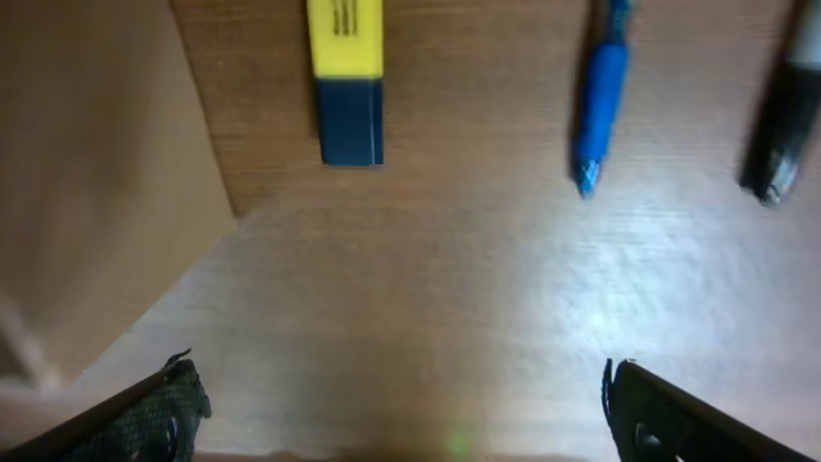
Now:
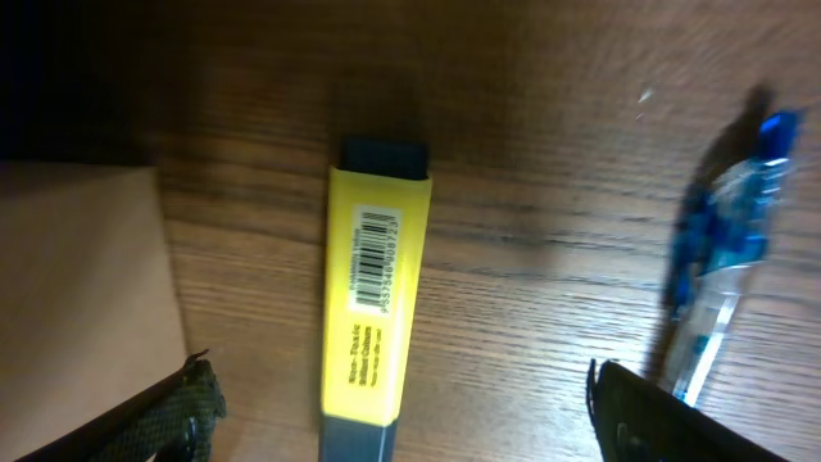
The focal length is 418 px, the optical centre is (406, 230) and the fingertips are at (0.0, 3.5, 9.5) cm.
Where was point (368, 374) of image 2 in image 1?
[349, 21]
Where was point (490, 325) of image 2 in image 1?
out of view
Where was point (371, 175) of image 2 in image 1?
out of view
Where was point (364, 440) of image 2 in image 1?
[356, 104]
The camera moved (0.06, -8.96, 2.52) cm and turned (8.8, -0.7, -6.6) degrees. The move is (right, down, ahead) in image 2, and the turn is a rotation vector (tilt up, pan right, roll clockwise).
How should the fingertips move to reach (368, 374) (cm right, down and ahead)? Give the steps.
Match in image 1: (349, 21)
Lens distortion: small
With the camera's turn undone = (349, 21) rotated by (-8.8, 0.7, 6.6) degrees = (377, 92)
Shift in y = 92 − 374 = -282 px
Pixels from centre = 92 − 230 = -138 px
Depth = (focal length × move down − pixels from centre × move ahead) / shift = (418 × (-8.96) − (-138) × 2.52) / (-282) = (-3745.28 − (-347.76)) / (-282) = -3397.52 / (-282) = 12.0 cm
Right of the camera = (x − centre x) × depth / focal length = (368 − 406) × 12.0 / 418 = -1.1 cm
Down from the camera = (y − centre y) × depth / focal length = (374 − 230) × 12.0 / 418 = 4.1 cm
From the fingertips = (right, down, depth) − fingertips = (-1.1, 4.1, 12.0) − (0.0, 3.5, 9.5) = (-1.1, 0.6, 2.5) cm
If I closed now, would that point be between the fingertips? no
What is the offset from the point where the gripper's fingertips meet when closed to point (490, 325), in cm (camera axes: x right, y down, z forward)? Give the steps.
Match in image 1: out of view, so can't triangulate
Depth ≈ 12.6 cm
Right of the camera = (x − centre x) × depth / focal length = (490 − 406) × 12.6 / 418 = 2.5 cm
Down from the camera = (y − centre y) × depth / focal length = (325 − 230) × 12.6 / 418 = 2.9 cm
From the fingertips = (right, down, depth) − fingertips = (2.5, 2.9, 12.6) − (0.0, 3.5, 9.5) = (2.5, -0.6, 3.1) cm
If I closed now, would that point be between the fingertips? no
